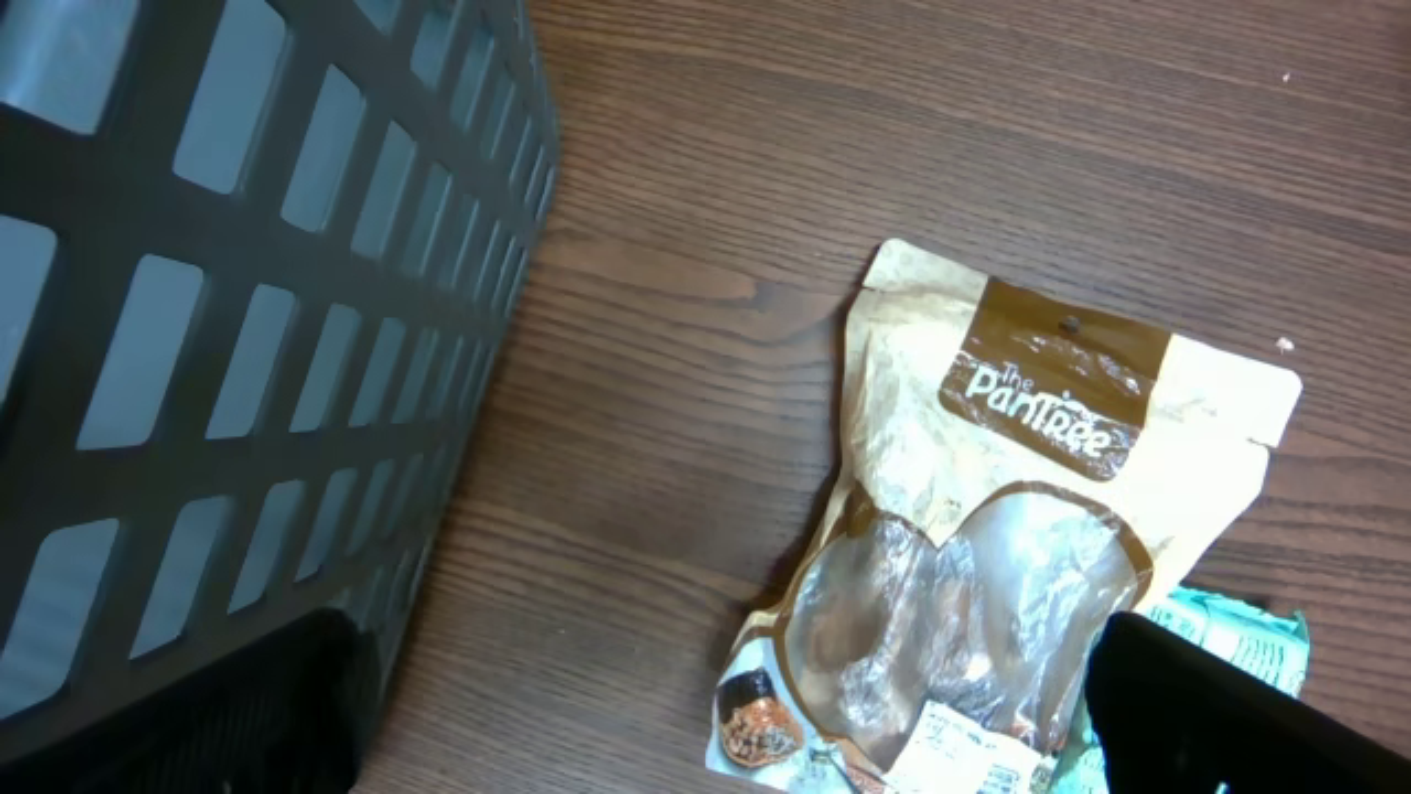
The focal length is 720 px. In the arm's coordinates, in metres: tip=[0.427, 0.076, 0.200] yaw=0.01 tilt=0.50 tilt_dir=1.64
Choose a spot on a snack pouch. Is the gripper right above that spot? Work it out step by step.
Snack pouch: at (1262, 640)
Spot straight below the gripper: (720, 502)
Offset right in the picture ~ 0.203 m
Offset up in the picture ~ -0.045 m
Picture right, in the arm's axes = (cos(yaw), sin(yaw)) = (cos(0.01), sin(0.01)) = (1.000, 0.010)
Picture up, in the arm's axes = (-sin(yaw), cos(yaw)) = (-0.010, 1.000)
Move = offset right * picture right + offset up * picture up = 0.203 * (1.000, 0.010) + (-0.045) * (-0.010, 1.000) = (0.203, -0.043) m
Goal = tip + move = (0.427, 0.076) + (0.203, -0.043) = (0.630, 0.033) m
Distance to move = sqrt(0.203**2 + (-0.043)**2) = 0.208 m
Lined up (within 0.02 m)? 0.208 >= 0.02, so no
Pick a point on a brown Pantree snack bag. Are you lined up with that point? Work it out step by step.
Brown Pantree snack bag: at (1061, 433)
Spot straight below the gripper: (720, 502)
Offset right in the picture ~ 0.125 m
Offset up in the picture ~ 0.031 m
Picture right, in the arm's axes = (cos(yaw), sin(yaw)) = (cos(0.01), sin(0.01)) = (1.000, 0.010)
Picture up, in the arm's axes = (-sin(yaw), cos(yaw)) = (-0.010, 1.000)
Move = offset right * picture right + offset up * picture up = 0.125 * (1.000, 0.010) + 0.031 * (-0.010, 1.000) = (0.125, 0.032) m
Goal = tip + move = (0.427, 0.076) + (0.125, 0.032) = (0.552, 0.108) m
Distance to move = sqrt(0.125**2 + 0.032**2) = 0.129 m
Lined up (within 0.02 m)? 0.129 >= 0.02, so no
